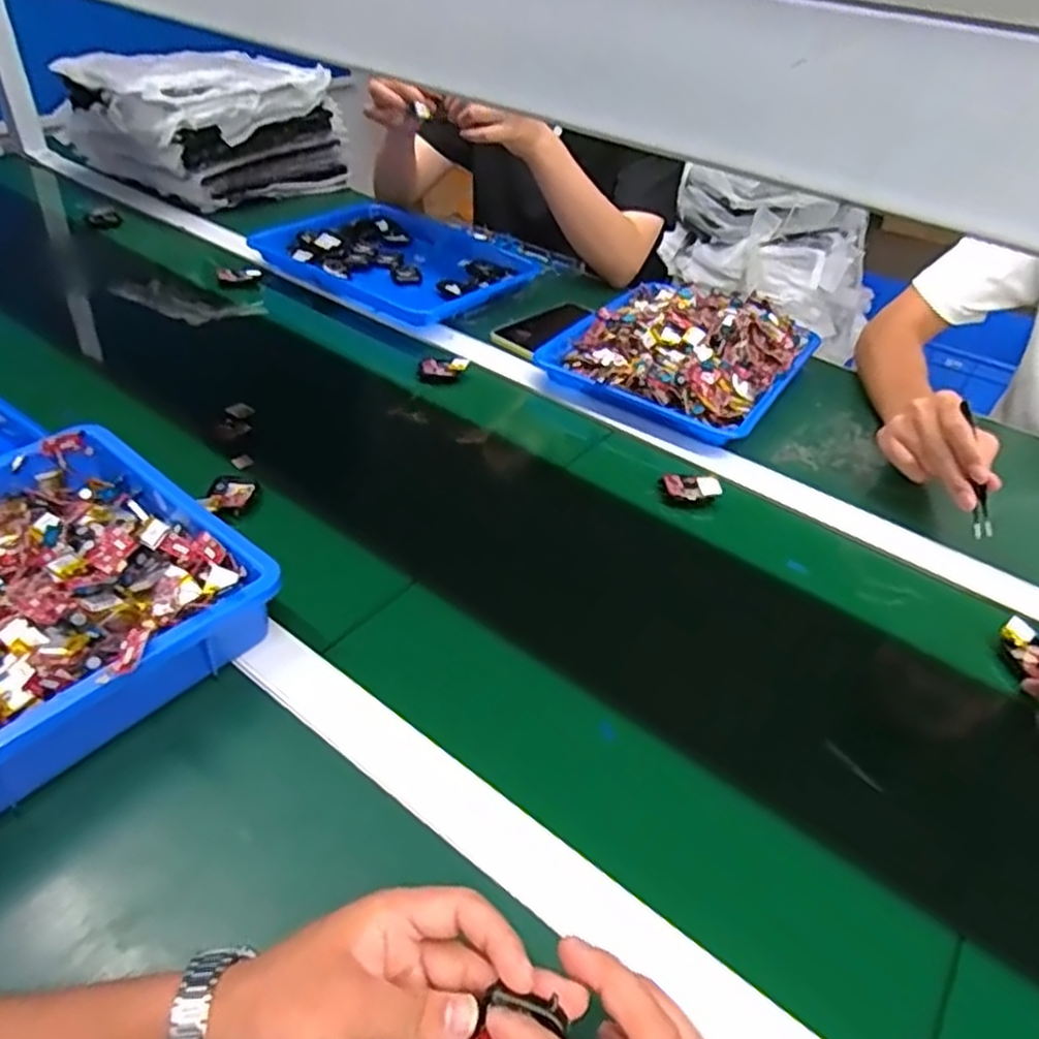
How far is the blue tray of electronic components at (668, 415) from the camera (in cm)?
86.2
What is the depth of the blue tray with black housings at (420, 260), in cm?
102.3
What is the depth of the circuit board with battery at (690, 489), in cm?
68.7
